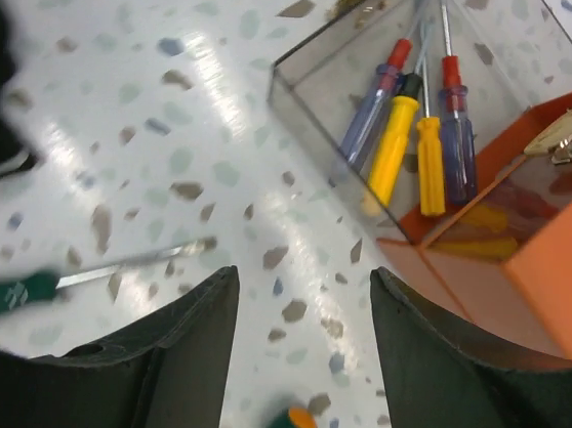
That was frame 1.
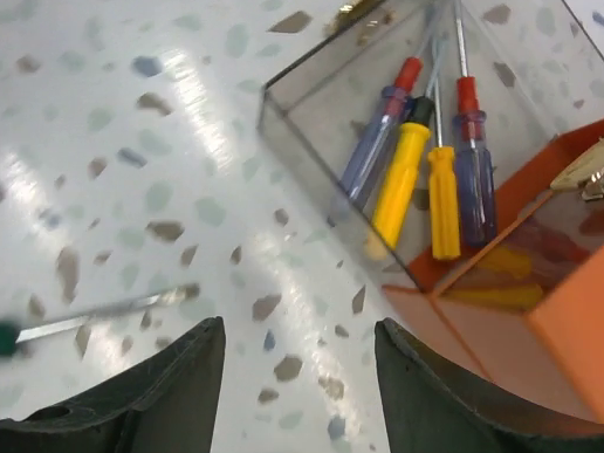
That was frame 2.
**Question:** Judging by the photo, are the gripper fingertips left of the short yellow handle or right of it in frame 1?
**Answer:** left

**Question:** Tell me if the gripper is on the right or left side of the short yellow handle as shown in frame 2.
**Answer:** left

